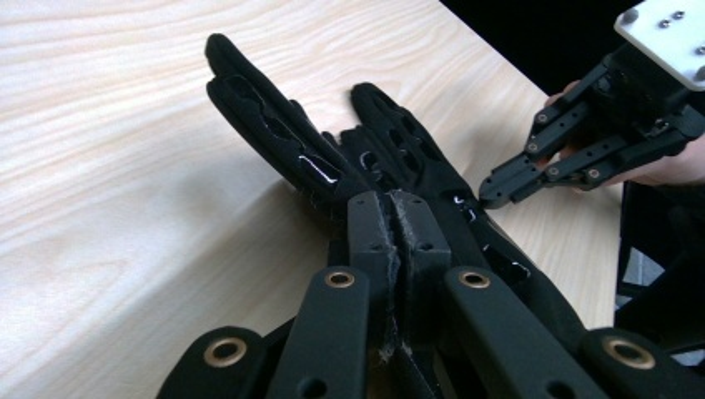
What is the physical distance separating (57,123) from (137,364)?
0.365 ft

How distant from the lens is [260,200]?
0.601ft

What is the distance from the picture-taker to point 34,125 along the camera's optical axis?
154mm

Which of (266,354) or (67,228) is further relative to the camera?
(67,228)

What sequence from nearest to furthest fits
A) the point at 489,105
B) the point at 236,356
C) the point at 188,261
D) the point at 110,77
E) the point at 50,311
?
the point at 236,356
the point at 50,311
the point at 188,261
the point at 110,77
the point at 489,105

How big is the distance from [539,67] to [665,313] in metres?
0.344

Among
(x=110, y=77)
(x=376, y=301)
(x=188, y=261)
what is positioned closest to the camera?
(x=376, y=301)

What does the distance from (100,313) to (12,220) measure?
0.158 feet

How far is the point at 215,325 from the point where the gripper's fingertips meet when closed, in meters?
0.083

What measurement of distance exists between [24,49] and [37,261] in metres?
0.111

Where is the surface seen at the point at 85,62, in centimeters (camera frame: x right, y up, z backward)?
(-13.5, 7.0, -18.1)

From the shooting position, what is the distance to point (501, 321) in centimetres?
5.9

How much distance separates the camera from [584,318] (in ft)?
0.811

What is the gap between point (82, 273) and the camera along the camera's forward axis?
0.133 m

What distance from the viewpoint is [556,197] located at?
1.042 ft

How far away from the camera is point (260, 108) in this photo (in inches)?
5.01

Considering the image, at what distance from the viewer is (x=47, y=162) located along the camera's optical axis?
0.148m

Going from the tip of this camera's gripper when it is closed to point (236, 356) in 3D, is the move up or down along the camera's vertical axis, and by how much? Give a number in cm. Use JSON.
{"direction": "down", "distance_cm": 1.7}

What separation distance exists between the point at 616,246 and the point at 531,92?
0.199 m

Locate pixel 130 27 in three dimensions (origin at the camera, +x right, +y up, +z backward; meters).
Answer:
(-0.128, 0.099, -0.206)

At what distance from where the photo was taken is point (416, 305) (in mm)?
80

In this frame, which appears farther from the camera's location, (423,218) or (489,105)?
(489,105)

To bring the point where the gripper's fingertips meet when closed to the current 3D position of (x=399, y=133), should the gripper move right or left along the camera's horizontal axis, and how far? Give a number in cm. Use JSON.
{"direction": "right", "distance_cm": 2.1}

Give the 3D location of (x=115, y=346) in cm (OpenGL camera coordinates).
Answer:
(-8.4, -5.2, -12.6)

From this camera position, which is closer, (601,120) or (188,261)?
(188,261)

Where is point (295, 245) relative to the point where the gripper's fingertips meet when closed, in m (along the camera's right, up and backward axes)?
(-0.038, -0.015, -0.066)

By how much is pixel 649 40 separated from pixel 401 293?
0.202 meters
